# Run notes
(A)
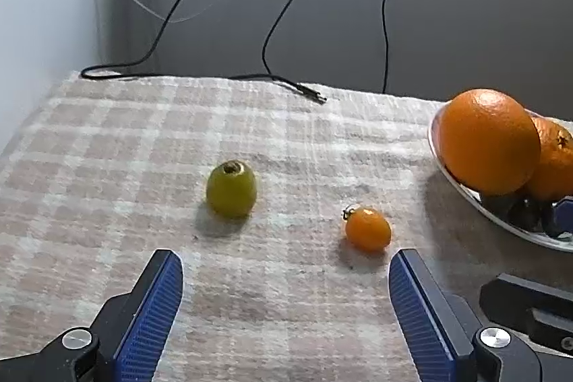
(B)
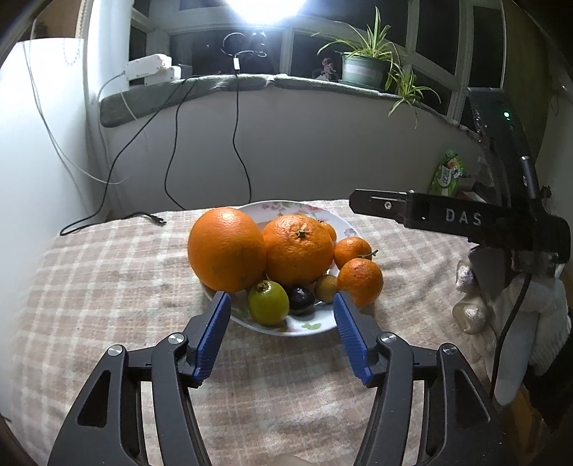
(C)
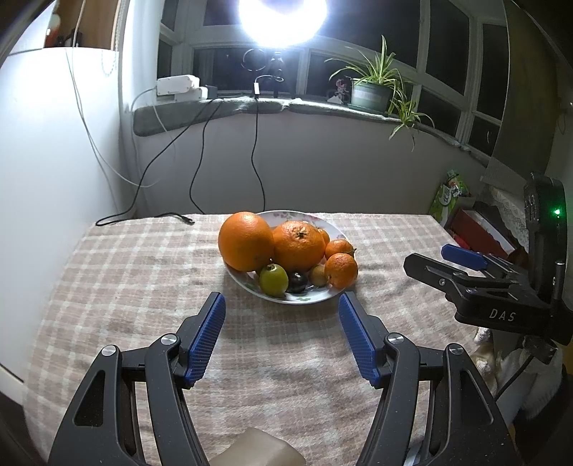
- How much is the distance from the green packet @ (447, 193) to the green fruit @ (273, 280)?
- Approximately 92.1 centimeters.
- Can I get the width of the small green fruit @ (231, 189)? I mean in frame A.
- roughly 3.1 centimeters
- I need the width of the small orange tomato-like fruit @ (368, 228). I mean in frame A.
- Roughly 2.9 centimeters.
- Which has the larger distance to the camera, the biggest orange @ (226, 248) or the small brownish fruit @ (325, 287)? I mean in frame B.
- My answer is the small brownish fruit.
